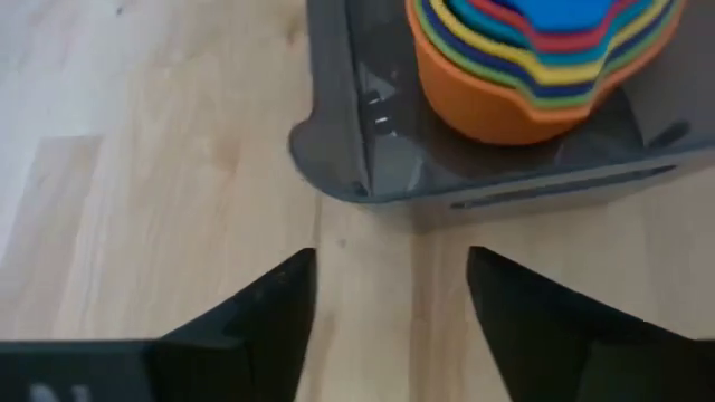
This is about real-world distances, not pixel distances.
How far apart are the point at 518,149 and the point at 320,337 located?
0.408 feet

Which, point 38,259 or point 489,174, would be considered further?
point 38,259

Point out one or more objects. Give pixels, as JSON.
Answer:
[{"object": "measuring cups", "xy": [534, 56]}]

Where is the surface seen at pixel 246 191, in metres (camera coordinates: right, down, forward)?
(-0.060, -0.007, 0.191)

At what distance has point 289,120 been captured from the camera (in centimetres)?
19.7

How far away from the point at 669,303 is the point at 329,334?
140 mm

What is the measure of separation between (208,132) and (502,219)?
6.44 inches

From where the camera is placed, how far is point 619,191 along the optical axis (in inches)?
6.07

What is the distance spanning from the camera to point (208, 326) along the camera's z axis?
0.06 m

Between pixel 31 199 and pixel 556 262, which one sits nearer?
pixel 556 262

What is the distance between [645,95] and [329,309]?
173mm

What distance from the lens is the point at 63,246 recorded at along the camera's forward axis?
0.21m

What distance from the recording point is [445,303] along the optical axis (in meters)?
0.16

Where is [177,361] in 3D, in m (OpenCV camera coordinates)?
(-0.020, 0.017, 0.038)

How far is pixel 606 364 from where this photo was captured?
5.5 centimetres

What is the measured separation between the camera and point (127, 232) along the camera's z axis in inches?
7.88

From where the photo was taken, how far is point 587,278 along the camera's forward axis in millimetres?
149

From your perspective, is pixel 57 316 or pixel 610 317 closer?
pixel 610 317
